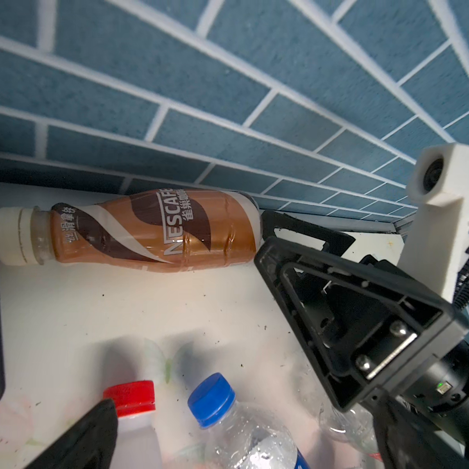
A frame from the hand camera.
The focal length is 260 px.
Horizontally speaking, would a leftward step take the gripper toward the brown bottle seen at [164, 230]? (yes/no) Yes.
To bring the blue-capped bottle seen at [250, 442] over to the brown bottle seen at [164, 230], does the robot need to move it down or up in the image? Up.
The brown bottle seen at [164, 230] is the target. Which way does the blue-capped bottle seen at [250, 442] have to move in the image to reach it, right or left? Left.
